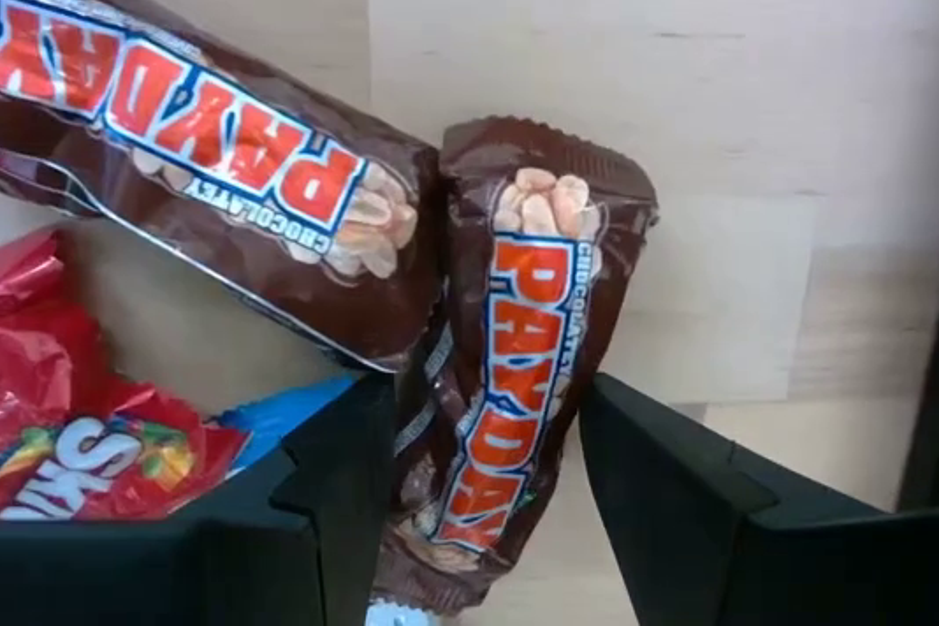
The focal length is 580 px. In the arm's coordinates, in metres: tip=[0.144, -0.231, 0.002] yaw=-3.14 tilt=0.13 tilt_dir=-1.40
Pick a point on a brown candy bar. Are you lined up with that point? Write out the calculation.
Brown candy bar: pixel (72, 90)
Where the gripper would land: (503, 404)
Offset right in the image: about -0.068 m
Offset up in the image: about 0.055 m
Image right, in the arm's axes = (cos(yaw), sin(yaw)) = (cos(-3.14), sin(-3.14)) = (-1.000, -0.002)
Image up, in the arm's axes = (-sin(yaw), cos(yaw)) = (0.002, -1.000)
Move = offset right * image right + offset up * image up = -0.068 * (-1.000, -0.002) + 0.055 * (0.002, -1.000) = (0.068, -0.055) m
New position = tip + move = (0.144, -0.231) + (0.068, -0.055) = (0.212, -0.286) m
Distance to move = sqrt(0.068^2 + (-0.055)^2) = 0.087 m
Lined up (within 0.02 m)? 0.087 >= 0.02, so no
